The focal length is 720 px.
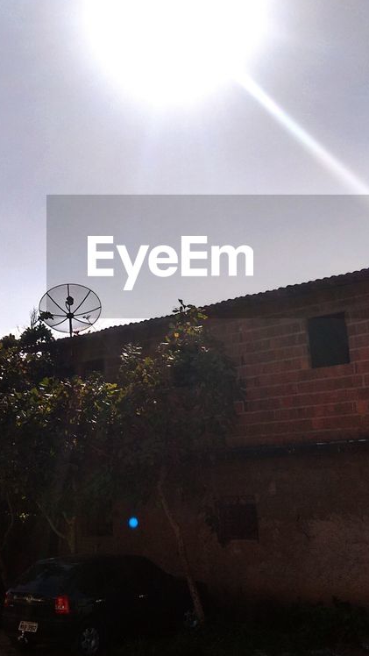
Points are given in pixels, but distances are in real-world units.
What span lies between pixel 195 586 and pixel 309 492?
2.57m

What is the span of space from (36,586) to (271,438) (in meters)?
4.92

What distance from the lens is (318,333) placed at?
13.7 metres

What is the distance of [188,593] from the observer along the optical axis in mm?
13509

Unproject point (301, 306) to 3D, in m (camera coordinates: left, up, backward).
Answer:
(-2.18, 0.42, -13.69)

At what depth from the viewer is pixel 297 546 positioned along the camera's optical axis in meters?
13.0

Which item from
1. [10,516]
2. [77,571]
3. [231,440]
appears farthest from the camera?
[10,516]

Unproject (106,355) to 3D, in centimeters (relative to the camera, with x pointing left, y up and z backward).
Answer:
(187, -65, -1724)

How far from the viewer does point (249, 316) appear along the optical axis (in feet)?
47.2

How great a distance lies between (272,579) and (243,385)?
3.39 meters

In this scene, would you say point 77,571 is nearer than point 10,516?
Yes

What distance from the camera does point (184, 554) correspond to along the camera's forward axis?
12.9m

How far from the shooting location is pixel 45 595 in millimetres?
11389

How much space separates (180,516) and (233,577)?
1672 millimetres

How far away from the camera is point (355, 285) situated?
12865mm

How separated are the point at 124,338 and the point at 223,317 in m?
3.12

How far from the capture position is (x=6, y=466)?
13.1 metres

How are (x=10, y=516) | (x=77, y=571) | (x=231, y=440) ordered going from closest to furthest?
(x=77, y=571), (x=231, y=440), (x=10, y=516)

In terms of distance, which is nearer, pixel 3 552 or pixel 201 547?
pixel 201 547

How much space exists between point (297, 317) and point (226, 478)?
3.38 meters

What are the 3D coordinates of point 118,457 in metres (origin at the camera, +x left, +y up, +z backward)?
(1.14, -2.21, -12.62)

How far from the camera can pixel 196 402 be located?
12.6m
